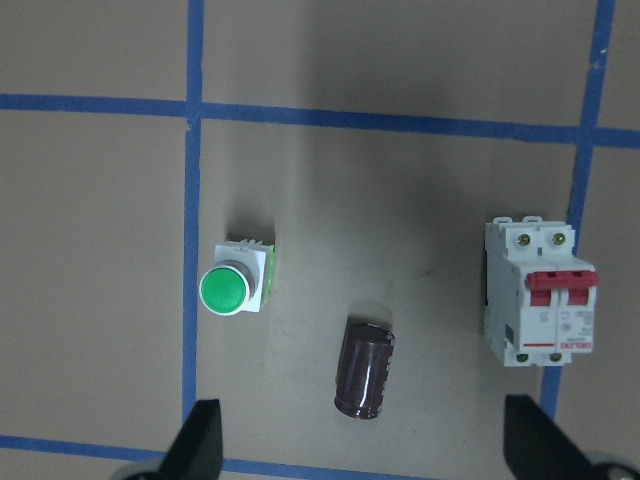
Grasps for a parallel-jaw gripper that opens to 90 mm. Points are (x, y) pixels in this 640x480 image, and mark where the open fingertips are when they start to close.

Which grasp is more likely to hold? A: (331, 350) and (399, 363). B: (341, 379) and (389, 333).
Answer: A

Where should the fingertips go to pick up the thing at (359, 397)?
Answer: [[324, 356], [402, 372]]

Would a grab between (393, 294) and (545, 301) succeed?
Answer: No

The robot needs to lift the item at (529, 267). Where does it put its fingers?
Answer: [[519, 377], [558, 215]]

